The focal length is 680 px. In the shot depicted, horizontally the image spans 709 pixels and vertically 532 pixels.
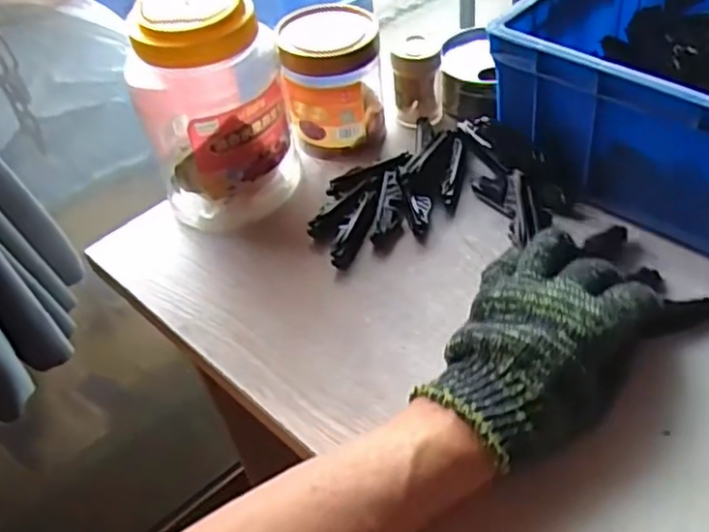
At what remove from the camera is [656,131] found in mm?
451

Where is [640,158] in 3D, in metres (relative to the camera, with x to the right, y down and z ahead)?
(0.209, -0.079, 0.479)

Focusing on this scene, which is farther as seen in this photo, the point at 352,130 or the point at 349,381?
the point at 352,130

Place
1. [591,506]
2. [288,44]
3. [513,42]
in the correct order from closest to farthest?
[591,506] < [513,42] < [288,44]

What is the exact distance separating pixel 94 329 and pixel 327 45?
33.80 inches

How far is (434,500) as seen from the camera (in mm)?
347

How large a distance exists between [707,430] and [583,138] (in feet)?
0.745

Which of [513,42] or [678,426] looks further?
[513,42]

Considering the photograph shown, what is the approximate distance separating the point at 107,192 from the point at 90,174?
57mm

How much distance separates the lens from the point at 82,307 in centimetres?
121.4

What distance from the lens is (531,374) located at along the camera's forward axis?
1.211 ft

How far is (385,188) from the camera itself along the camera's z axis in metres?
0.555

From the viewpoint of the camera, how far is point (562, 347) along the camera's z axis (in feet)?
1.215

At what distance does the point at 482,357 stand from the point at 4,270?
1.338 feet

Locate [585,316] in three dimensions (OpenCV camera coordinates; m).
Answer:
(0.132, 0.029, 0.377)

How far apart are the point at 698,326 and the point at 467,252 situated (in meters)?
0.171

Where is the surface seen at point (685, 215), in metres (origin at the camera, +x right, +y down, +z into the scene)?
(0.244, -0.037, 0.482)

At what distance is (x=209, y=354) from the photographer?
0.476 meters

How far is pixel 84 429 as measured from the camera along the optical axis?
1.333 m

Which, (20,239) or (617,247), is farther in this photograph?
(20,239)

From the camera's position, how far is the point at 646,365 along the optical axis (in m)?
0.421

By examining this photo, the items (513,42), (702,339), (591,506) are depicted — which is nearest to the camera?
(591,506)

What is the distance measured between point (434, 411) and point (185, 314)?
8.71 inches
